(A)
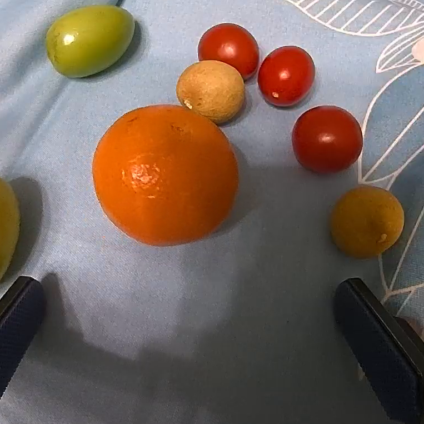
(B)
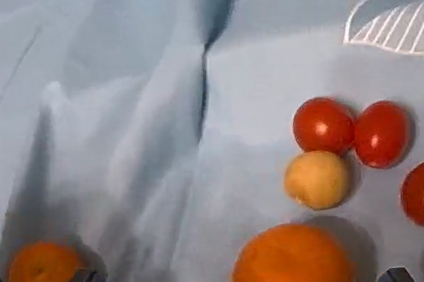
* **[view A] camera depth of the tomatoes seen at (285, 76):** 13.5 cm
